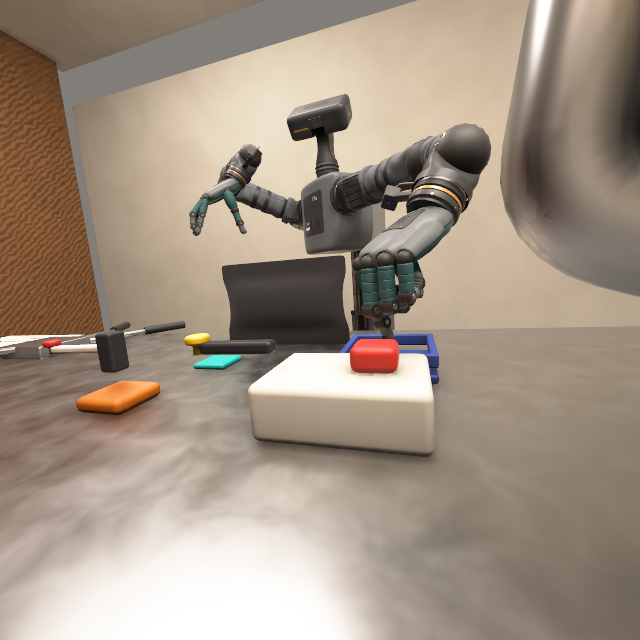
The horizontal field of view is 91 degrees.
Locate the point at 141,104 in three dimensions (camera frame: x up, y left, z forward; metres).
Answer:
(1.531, 1.268, 2.218)

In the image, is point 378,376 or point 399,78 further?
point 399,78

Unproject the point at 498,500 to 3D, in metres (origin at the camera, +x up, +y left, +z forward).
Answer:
(-0.114, -0.113, 0.197)

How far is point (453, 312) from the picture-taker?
1.864 m

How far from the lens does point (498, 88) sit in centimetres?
162.2

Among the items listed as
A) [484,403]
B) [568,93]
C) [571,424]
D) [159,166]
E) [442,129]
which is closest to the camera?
[568,93]

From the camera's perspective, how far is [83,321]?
7.884ft

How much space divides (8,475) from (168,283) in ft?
7.754

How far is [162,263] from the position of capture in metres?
2.393

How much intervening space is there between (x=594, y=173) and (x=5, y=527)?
34.0cm

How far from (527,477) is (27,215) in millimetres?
2902

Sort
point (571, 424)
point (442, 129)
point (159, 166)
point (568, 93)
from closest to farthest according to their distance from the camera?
point (568, 93) < point (571, 424) < point (442, 129) < point (159, 166)

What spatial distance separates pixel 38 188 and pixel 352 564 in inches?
116.26

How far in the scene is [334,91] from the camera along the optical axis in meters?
1.847

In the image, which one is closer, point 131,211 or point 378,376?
point 378,376

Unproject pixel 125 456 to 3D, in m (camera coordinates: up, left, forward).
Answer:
(-0.122, 0.174, 0.280)

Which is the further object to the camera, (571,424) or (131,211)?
(131,211)

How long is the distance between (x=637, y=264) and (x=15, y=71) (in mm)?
3254

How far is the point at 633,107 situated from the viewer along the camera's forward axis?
6.0 centimetres

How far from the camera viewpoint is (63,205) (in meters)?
2.286

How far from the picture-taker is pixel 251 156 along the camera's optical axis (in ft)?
2.495

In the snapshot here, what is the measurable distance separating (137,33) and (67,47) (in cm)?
52.9

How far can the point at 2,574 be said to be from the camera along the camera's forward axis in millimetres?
171
